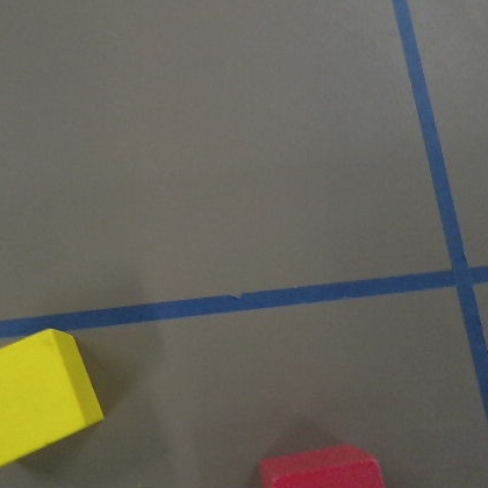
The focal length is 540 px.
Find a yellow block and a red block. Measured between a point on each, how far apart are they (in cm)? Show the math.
Yellow block: pixel (22, 396), depth ≈ 24.3 cm
Red block: pixel (337, 478), depth ≈ 24.3 cm
Offset across the image ≈ 14.7 cm
Depth offset = 24.3 - 24.3 = 0.0 cm
Total distance = √(offset across the image² + depth offset²) = √(14.7² + 0.0²) = 14.7 cm
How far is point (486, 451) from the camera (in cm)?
29.5
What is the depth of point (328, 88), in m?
0.344
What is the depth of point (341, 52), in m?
0.351
